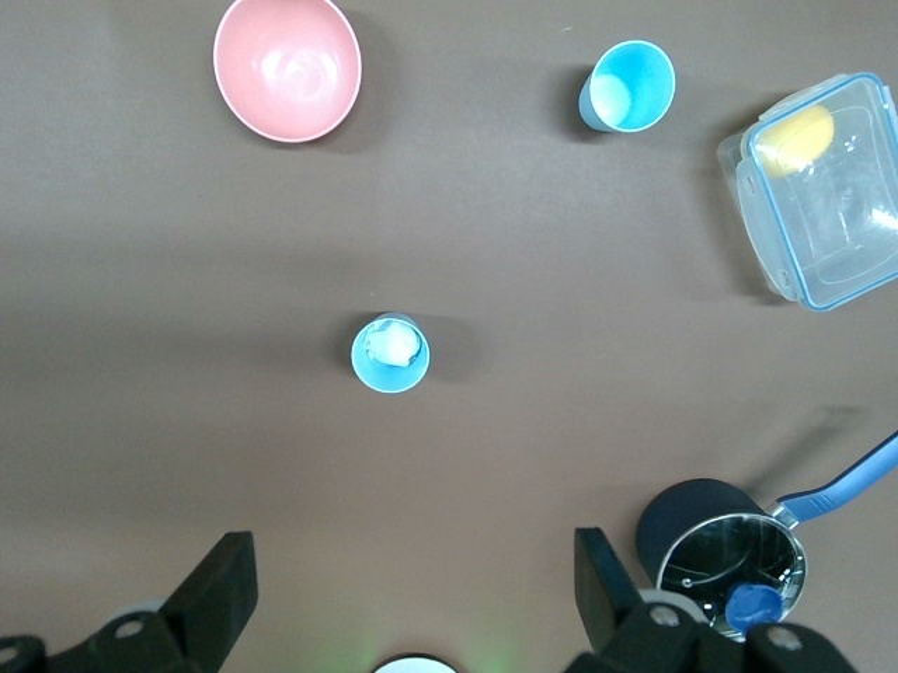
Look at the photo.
Q1. the light-blue cup seen at <632, 84> how wide
A: 0.21 m
B: 0.08 m
C: 0.05 m
D: 0.13 m
A1. B: 0.08 m

